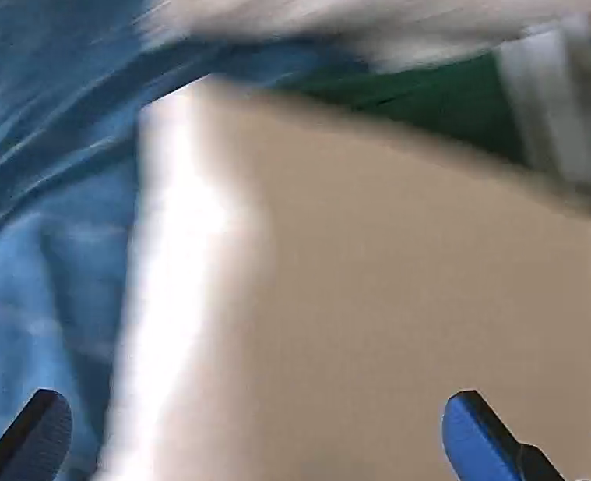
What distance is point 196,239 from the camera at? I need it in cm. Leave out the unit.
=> 19.0
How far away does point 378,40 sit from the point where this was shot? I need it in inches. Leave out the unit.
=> 10.0
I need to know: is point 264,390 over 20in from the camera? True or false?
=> False.
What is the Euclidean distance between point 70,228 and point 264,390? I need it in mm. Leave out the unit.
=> 140
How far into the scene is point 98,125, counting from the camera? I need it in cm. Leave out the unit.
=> 26.1
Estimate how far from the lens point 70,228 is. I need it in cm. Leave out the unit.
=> 23.1
